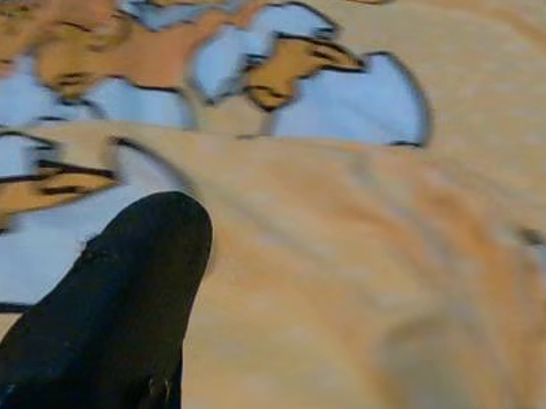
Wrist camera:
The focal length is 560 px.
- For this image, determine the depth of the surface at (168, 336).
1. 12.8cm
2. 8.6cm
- 2
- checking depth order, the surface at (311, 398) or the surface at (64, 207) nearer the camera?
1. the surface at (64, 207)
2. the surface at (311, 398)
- 2
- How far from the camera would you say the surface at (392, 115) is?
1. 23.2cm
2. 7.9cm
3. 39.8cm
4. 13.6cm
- 3
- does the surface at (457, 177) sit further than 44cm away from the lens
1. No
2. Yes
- 1
